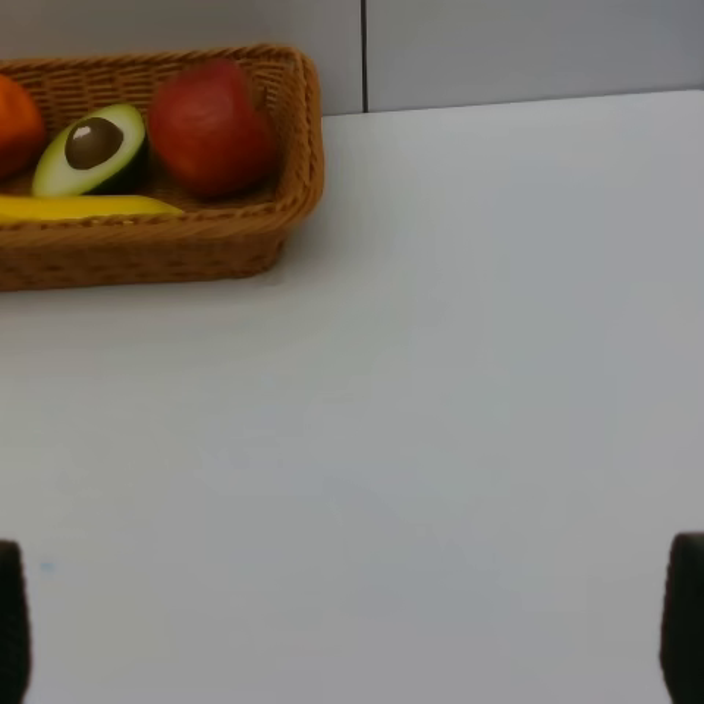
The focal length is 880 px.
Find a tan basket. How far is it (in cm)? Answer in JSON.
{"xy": [232, 238], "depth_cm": 48.7}
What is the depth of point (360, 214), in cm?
58.4
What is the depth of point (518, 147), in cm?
62.7
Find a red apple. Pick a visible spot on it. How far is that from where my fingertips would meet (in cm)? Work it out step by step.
Where the fingertips would meet: at (355, 584), depth ≈ 12.0 cm
Red apple: at (213, 140), depth ≈ 53.3 cm
Forward = object depth − fingertip depth = 53.3 − 12.0 = 41.3 cm
Right of the fingertips ≈ -6.9 cm
Down from the fingertips ≈ -16.1 cm
Distance = √(forward² + right² + down²) = √(41.3² + (-6.9)² + (-16.1)²) = 44.9 cm
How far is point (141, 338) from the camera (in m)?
0.51
